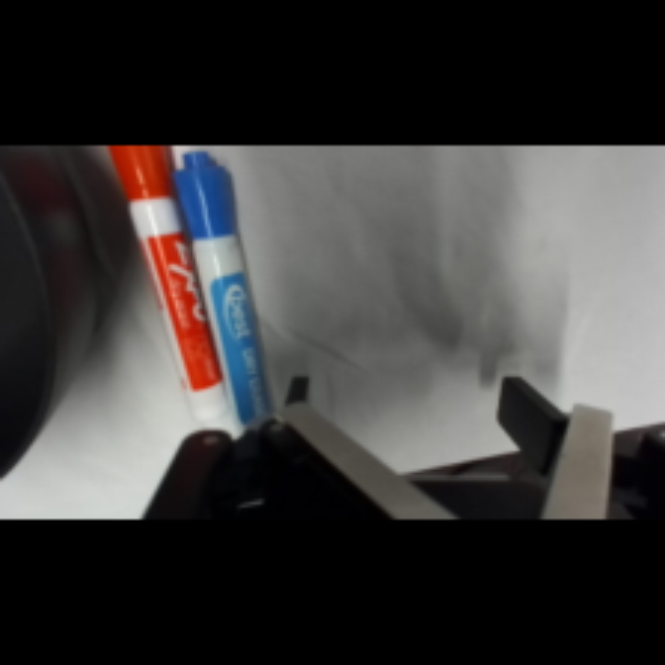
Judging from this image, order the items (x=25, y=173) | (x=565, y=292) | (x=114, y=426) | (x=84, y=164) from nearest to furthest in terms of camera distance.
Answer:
(x=25, y=173) < (x=84, y=164) < (x=565, y=292) < (x=114, y=426)

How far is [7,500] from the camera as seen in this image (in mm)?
193

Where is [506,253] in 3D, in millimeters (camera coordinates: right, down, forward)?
(72, -35, 149)

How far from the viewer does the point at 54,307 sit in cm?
9.4

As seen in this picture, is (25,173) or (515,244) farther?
(515,244)

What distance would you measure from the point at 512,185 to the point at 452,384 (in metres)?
0.09

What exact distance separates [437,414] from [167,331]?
13.1 cm

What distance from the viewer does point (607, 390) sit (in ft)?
0.58

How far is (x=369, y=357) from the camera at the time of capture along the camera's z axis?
0.547 ft

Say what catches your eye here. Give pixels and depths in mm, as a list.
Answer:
- red pen [164, 259]: 135 mm
- black bowl [46, 298]: 91 mm
- blue pen [224, 298]: 140 mm

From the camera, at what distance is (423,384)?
0.568 ft

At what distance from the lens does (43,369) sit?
0.470ft

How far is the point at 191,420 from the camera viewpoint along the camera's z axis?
0.582 ft

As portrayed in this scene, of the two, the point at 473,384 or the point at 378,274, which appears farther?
the point at 473,384

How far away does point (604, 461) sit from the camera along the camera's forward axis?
8.7cm

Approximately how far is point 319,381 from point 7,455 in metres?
0.11

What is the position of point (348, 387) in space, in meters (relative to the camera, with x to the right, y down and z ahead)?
(0.007, 0.024, 0.173)

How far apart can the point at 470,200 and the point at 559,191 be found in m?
0.04
